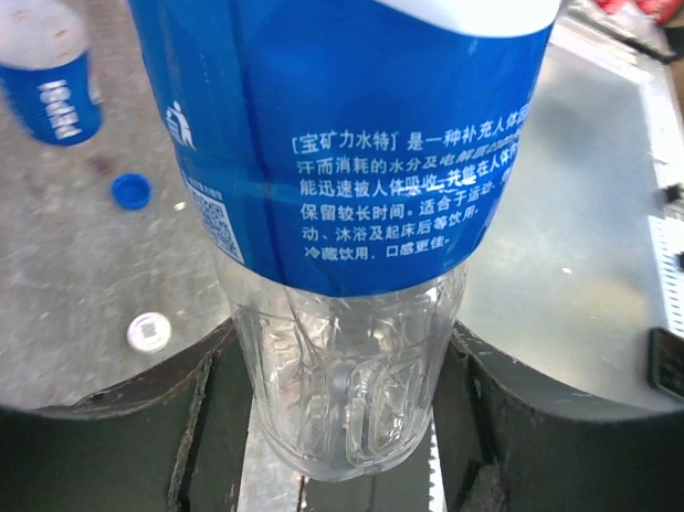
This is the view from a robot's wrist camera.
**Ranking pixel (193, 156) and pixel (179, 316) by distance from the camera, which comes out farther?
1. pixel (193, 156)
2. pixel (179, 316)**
2

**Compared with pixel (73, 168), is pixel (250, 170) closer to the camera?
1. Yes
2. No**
1

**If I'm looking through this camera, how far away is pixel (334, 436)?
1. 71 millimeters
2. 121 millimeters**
2

